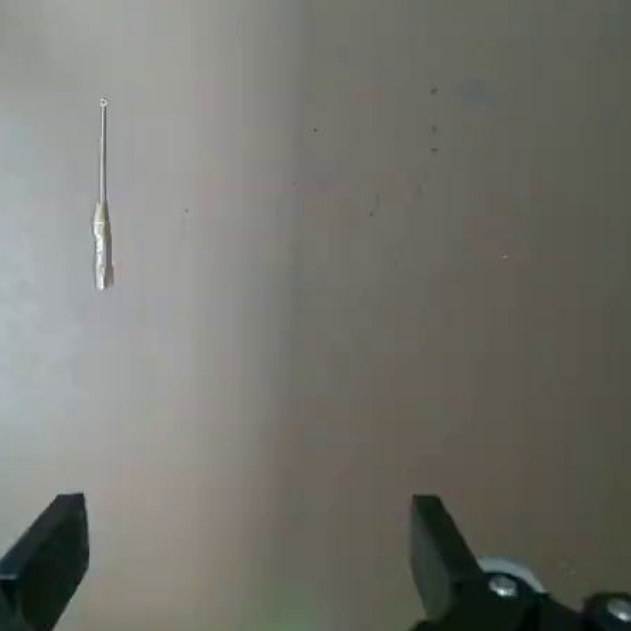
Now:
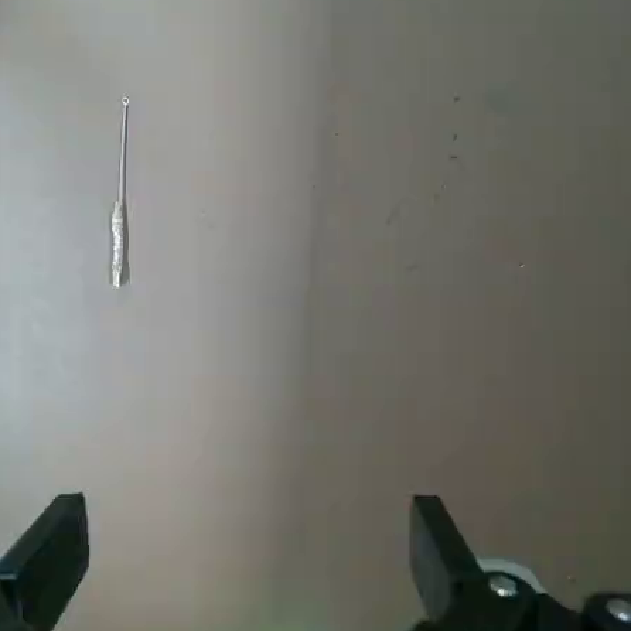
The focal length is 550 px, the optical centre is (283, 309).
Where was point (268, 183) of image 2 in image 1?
[248, 179]
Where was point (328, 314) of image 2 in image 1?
[314, 309]
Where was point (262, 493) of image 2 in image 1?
[254, 488]
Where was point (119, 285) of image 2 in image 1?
[104, 286]
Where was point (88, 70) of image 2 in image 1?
[65, 71]
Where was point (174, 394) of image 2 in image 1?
[163, 392]
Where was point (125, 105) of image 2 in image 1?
[103, 107]
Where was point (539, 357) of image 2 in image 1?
[525, 345]
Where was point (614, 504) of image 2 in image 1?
[604, 489]
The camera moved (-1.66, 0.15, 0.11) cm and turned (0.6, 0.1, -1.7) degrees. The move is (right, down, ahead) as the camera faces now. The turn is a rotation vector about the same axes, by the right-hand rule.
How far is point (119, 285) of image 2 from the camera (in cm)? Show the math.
Match in image 1: (104, 286)
Lens distortion: small
With the camera's turn undone = (104, 286) rotated by (-0.6, -0.1, 1.7) degrees = (104, 286)
Shift in x = 104 − 119 = -15 px
Pixels from centre = 104 − 283 = -179 px
Depth = (focal length × move right − pixels from centre × move ahead) / shift = (550 × (-1.66) − (-179) × 0.11) / (-15) = (-913 − (-19.69)) / (-15) = -893.31 / (-15) = 59.6 cm
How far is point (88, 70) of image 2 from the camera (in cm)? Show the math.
Match in image 1: (65, 71)
Lens distortion: small
With the camera's turn undone = (65, 71) rotated by (-0.6, -0.1, 1.7) degrees = (72, 71)
Shift in x = 72 − 88 = -16 px
Pixels from centre = 72 − 283 = -211 px
Depth = (focal length × move right − pixels from centre × move ahead) / shift = (550 × (-1.66) − (-211) × 0.11) / (-16) = (-913 − (-23.21)) / (-16) = -889.79 / (-16) = 55.6 cm
